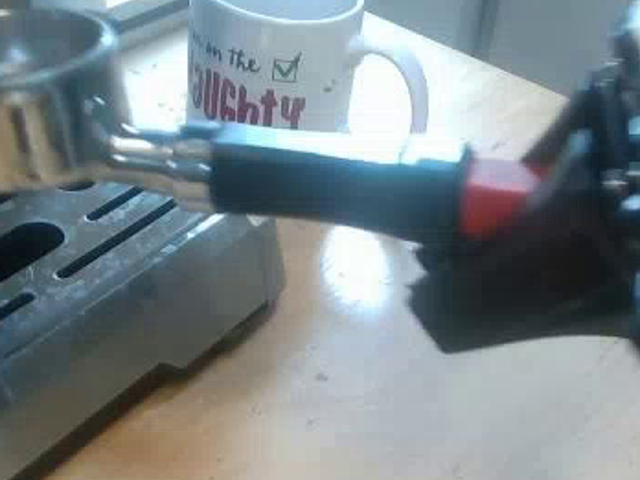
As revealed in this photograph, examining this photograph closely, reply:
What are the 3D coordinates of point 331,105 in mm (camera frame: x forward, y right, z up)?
(547, 6, 65)

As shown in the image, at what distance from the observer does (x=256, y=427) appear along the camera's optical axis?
43.3 cm

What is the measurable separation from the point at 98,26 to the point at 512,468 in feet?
0.734

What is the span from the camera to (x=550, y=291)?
28.4cm

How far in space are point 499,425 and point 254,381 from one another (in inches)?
4.00

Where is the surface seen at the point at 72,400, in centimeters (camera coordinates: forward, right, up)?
(38.6, -8.3, -5.4)

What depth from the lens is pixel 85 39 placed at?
13.56 inches

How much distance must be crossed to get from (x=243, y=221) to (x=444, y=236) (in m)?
0.164

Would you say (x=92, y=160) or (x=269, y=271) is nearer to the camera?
(x=92, y=160)

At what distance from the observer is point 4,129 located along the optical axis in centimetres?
31.7

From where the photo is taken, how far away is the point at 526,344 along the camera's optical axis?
19.46 inches

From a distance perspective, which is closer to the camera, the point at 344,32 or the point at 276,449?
the point at 276,449

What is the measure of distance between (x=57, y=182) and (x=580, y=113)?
0.148 meters

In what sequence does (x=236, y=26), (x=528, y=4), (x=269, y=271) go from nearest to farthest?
(x=269, y=271)
(x=236, y=26)
(x=528, y=4)

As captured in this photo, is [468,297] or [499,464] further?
[499,464]

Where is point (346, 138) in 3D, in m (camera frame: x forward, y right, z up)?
(0.310, 0.007, 0.028)

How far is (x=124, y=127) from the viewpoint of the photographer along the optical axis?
328 mm

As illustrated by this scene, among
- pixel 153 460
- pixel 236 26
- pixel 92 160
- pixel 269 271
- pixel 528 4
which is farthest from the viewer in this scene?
pixel 528 4

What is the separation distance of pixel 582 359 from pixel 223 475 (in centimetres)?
17.5

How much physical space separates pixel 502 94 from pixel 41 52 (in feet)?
1.306

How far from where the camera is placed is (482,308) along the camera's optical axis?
295 mm

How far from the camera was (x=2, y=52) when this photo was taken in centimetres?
34.6

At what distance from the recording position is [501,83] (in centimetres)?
70.2
